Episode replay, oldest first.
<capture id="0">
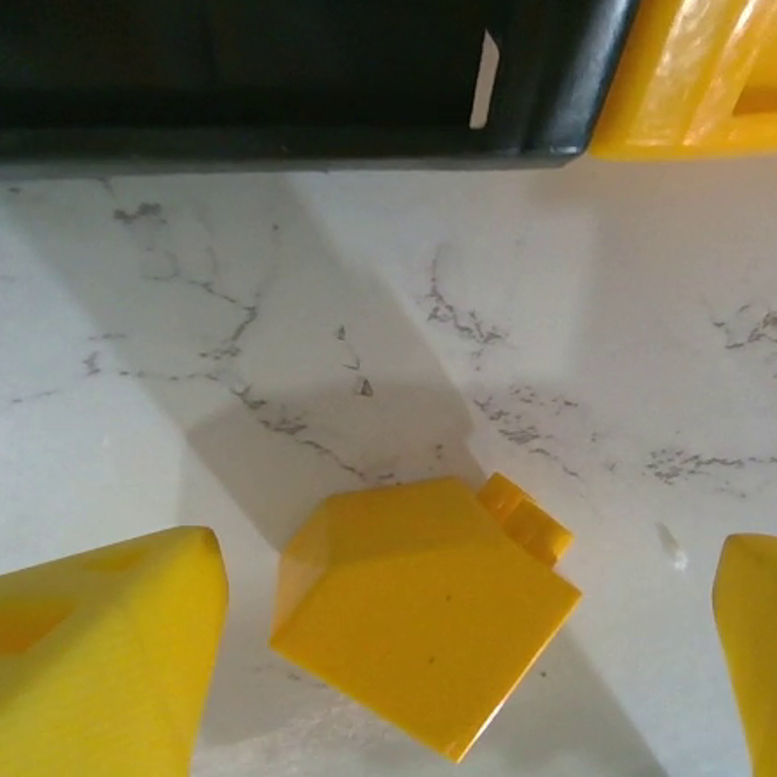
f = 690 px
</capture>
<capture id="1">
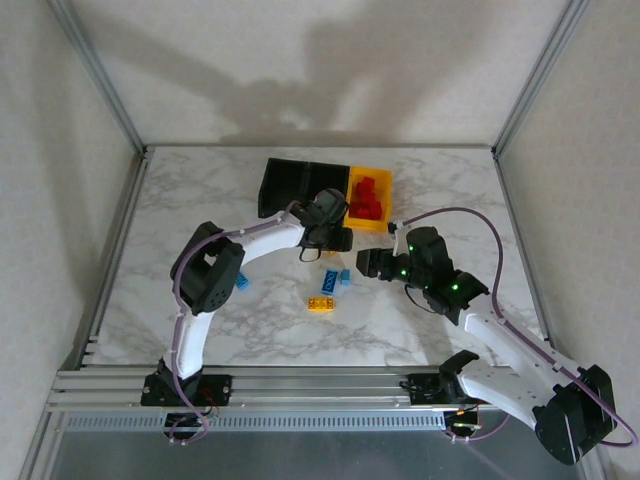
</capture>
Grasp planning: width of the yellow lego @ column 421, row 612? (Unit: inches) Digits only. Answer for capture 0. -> 1.6
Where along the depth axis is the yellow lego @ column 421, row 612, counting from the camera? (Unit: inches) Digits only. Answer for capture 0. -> 3.5
